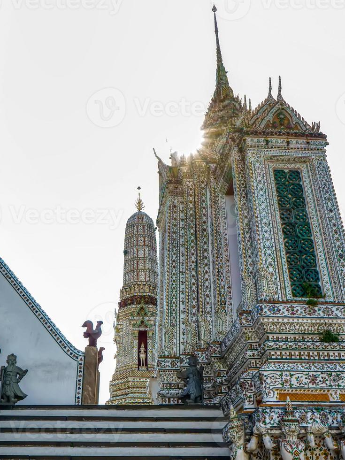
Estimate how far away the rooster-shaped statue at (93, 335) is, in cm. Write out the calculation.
Edge pixels: (90, 320), (90, 346)
Real size: about 31.6 cm
Size in pixels = 346 - 320 = 26 px
Focal length: about 580 px
Depth = focal length * real size / size in pixels = 580 * 31.6 / 26 = 704.9 cm
